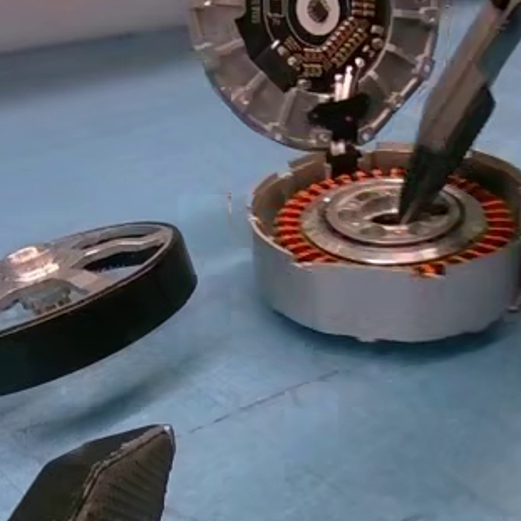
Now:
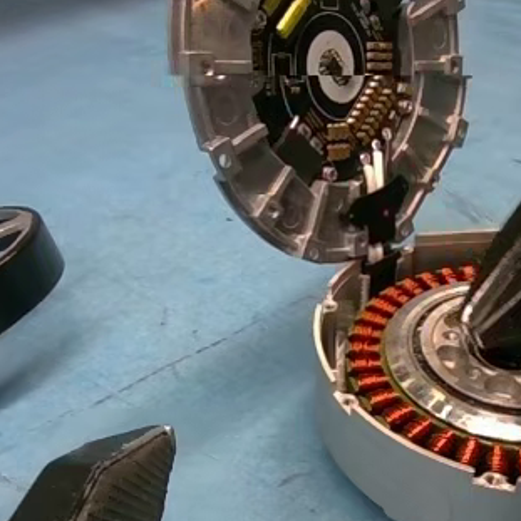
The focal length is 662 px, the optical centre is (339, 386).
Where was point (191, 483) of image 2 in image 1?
[310, 512]
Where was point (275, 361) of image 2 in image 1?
[395, 395]
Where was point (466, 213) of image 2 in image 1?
out of view
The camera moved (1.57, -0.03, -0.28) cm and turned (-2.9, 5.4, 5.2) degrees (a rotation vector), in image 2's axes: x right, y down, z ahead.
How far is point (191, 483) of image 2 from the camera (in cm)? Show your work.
Same point in image 1: (310, 512)
Lens distortion: small
Corrected for the turn = (310, 512) rotated by (2.9, -5.4, -5.2) degrees = (258, 483)
Disparity in x = 258 - 191 = 67 px
Pixels from centre = 258 - 339 = -81 px
Depth = (focal length * move right - pixels from centre * move ahead) / disparity = (662 * 1.57 - (-81) * (-0.28)) / 67 = (1039.34 - 22.68) / 67 = 1016.66 / 67 = 15.2 cm
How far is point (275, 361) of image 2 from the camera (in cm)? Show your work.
Same point in image 1: (395, 395)
Lens distortion: small
Corrected for the turn = (395, 395) rotated by (2.9, -5.4, -5.2) degrees = (332, 359)
Disparity in x = 332 - 275 = 57 px
Pixels from centre = 332 - 339 = -7 px
Depth = (focal length * move right - pixels from centre * move ahead) / disparity = (662 * 1.57 - (-7) * (-0.28)) / 57 = (1039.34 - 1.96) / 57 = 1037.38 / 57 = 18.2 cm
